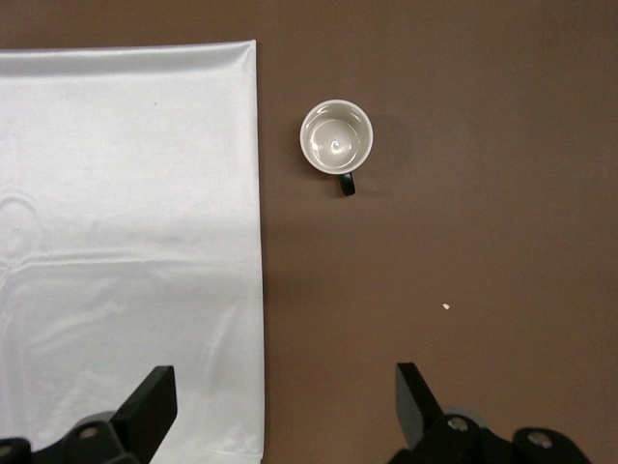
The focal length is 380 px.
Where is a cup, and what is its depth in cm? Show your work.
Position in the image: (335, 130)
Endpoints: (323, 171), (349, 102)
Span in pixels = √((349 - 323)² + (171 - 102)²) = 74 px
Physical span ≈ 10.4 cm
Distance from the camera = focal length × physical span / span in pixels = 380 × 10.4 / 74 = 53.4 cm
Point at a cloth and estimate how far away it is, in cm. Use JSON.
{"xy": [131, 256], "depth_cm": 60.4}
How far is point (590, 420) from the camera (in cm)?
60.5
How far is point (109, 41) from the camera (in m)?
0.562
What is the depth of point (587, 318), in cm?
58.4
